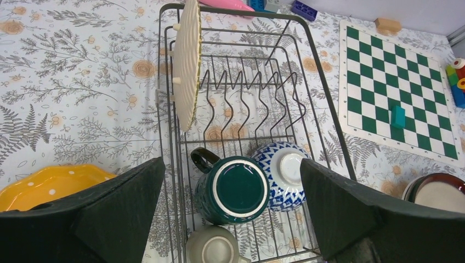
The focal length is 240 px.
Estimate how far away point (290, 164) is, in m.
0.350
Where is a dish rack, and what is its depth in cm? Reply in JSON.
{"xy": [257, 109], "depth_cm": 46.1}
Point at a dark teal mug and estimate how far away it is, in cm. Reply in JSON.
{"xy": [231, 196], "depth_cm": 28.0}
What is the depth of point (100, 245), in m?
0.080
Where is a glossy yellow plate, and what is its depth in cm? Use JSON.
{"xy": [57, 182], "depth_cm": 32.6}
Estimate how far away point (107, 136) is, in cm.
37.5
